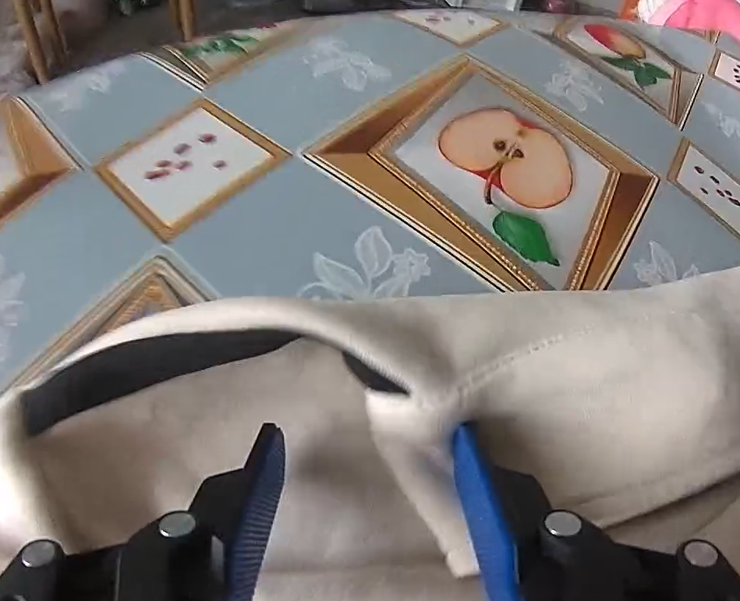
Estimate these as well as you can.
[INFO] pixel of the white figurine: No white figurine in view
[INFO] fruit-print tablecloth position in the image: [242, 243]
[INFO] Distance (pixel [74, 520], pixel [444, 177]): 19.0 cm
[INFO] pixel [564, 595] to the beige garment @ [562, 384] straight line: 7.2 cm
